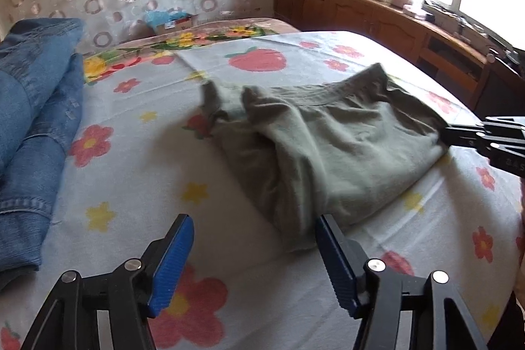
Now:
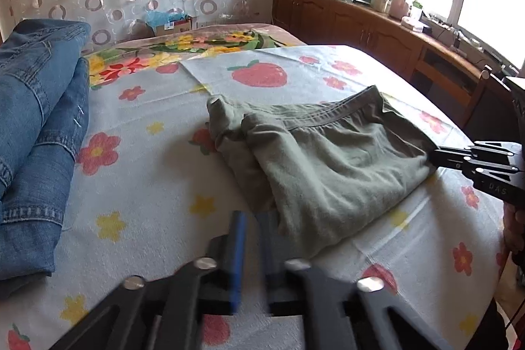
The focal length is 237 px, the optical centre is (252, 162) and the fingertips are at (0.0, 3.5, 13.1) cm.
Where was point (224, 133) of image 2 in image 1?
[216, 114]
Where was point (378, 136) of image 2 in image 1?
[385, 113]
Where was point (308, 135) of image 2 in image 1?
[310, 113]
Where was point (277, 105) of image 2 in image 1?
[276, 87]
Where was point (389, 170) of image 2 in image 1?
[399, 150]
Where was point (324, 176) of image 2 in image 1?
[329, 156]
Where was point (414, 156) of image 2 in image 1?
[425, 134]
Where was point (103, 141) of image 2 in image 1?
[96, 133]
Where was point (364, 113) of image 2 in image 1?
[369, 91]
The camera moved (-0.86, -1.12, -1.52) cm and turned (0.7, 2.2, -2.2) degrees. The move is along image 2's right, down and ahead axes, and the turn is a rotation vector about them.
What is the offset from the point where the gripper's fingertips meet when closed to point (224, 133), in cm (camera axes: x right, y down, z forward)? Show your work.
Same point in image 1: (216, 114)
Lens distortion: small
Corrected for the turn = (216, 114) rotated by (-0.7, -2.2, 2.2) degrees = (209, 115)
Parallax in y = 115 - 133 = -18 px
Pixels from centre = 115 - 162 = -47 px
Depth = (focal length * move down - pixels from centre * move ahead) / parallax = (237 * (-1.12) - (-47) * (-1.52)) / (-18) = (-265.44 - 71.44) / (-18) = -336.88 / (-18) = 18.7 cm
Right of the camera = (x - centre x) * depth / focal length = (224 - 252) * 18.7 / 237 = -2.2 cm
Down from the camera = (y - centre y) * depth / focal length = (133 - 162) * 18.7 / 237 = -2.3 cm
Offset = (right, down, depth) - fingertips = (-2.2, -2.3, 18.7) - (0.0, 3.5, 13.1) = (-2.2, -5.8, 5.6) cm
Between the fingers? no
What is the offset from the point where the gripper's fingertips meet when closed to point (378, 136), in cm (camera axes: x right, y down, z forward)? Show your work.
Same point in image 1: (385, 113)
Lens distortion: too large to triangulate
Estimated depth ≈ 20.8 cm
Right of the camera ≈ 12.4 cm
Down from the camera ≈ -2.6 cm
Offset = (right, down, depth) - fingertips = (12.4, -2.6, 20.8) - (0.0, 3.5, 13.1) = (12.4, -6.1, 7.7) cm
Between the fingers? no
